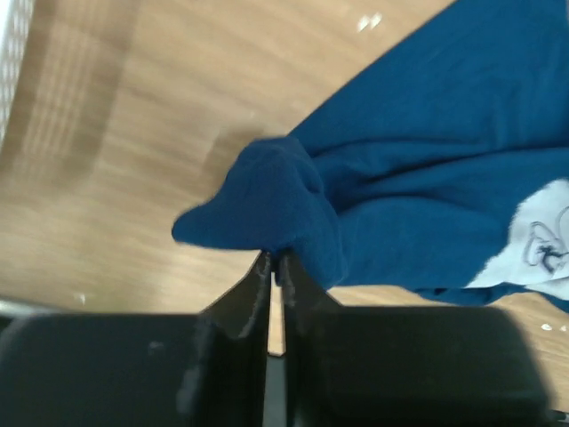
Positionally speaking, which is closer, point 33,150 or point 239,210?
point 239,210

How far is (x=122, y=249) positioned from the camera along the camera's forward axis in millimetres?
235

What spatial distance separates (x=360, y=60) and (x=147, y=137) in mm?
158

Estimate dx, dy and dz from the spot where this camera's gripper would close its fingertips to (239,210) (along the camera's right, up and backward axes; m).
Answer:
(-0.019, 0.021, -0.023)

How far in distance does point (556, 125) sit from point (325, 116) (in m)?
0.222

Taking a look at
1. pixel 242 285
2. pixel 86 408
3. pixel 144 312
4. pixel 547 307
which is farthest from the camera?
pixel 547 307

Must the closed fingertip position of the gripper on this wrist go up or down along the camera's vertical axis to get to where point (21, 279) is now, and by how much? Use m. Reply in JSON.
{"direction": "down", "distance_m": 0.023}

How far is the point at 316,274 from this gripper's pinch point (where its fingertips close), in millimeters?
23

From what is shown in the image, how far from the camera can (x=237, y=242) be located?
0.529 feet

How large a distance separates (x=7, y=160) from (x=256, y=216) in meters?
0.160

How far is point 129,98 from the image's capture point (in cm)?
21.5

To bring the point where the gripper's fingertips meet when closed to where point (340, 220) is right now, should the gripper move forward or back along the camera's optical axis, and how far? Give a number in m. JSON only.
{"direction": "forward", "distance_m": 0.098}

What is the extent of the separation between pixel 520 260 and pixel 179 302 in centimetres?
28.3

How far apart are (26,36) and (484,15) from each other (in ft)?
1.021

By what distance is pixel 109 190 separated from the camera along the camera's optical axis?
225mm

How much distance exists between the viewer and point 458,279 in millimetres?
280

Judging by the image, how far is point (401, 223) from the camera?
26.5 centimetres

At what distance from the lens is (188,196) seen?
0.786ft

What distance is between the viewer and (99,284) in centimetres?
23.6

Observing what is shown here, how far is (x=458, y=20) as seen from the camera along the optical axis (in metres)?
0.264

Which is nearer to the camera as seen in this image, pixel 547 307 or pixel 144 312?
pixel 144 312

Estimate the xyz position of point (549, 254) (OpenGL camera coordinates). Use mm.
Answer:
(233, -35, -304)

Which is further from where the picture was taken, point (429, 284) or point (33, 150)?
point (429, 284)

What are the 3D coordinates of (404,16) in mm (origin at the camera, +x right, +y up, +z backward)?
(87, 145, -253)

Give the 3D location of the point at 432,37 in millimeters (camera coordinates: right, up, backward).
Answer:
(111, 134, -262)

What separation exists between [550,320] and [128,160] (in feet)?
1.454

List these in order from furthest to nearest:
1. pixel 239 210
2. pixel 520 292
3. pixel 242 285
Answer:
1. pixel 520 292
2. pixel 239 210
3. pixel 242 285
